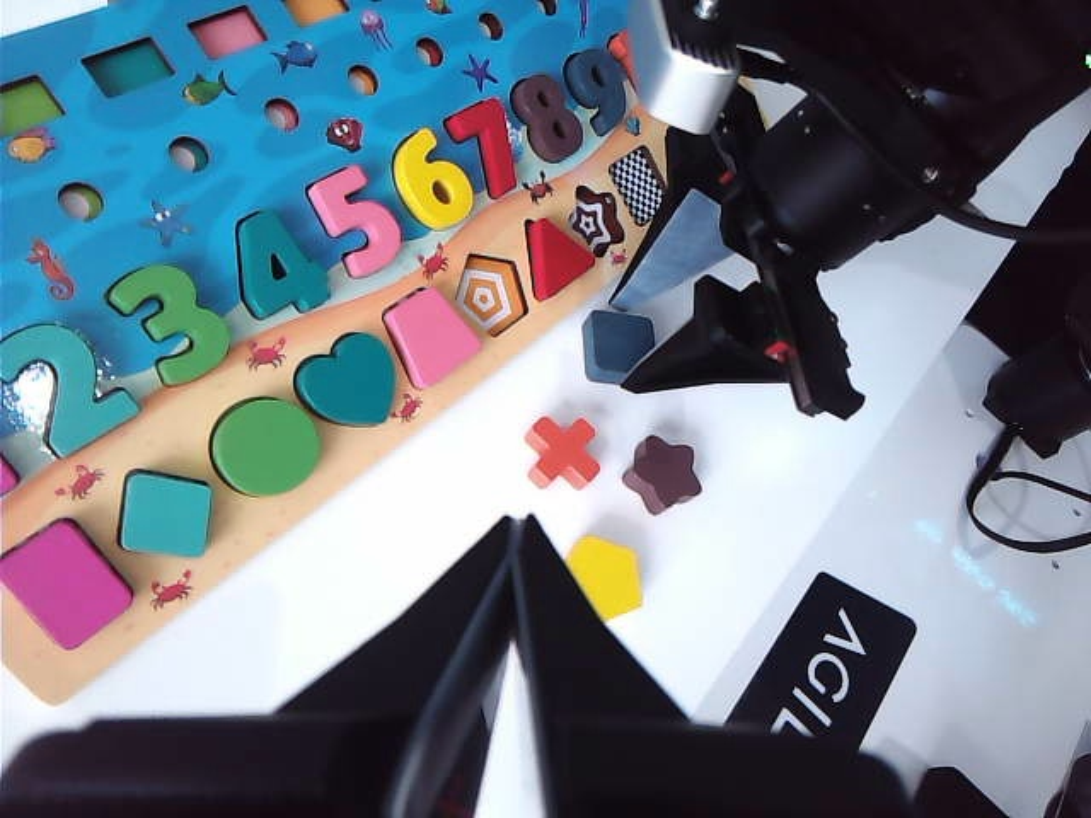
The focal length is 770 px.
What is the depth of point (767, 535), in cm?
34.9
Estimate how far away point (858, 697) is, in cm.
37.8
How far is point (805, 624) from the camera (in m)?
0.380
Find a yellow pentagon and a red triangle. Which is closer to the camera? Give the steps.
Yellow pentagon: pixel (604, 566), depth ≈ 29.8 cm
Red triangle: pixel (558, 259), depth ≈ 33.5 cm
Depths: 29.8 < 33.5
Answer: yellow pentagon
